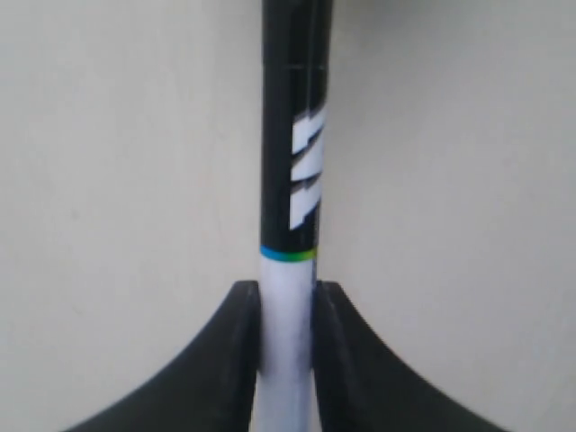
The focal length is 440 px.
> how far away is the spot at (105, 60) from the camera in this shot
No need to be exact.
0.14 m
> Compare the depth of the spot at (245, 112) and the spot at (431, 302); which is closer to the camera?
The spot at (245, 112)
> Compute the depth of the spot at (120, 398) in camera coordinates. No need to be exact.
0.22 m
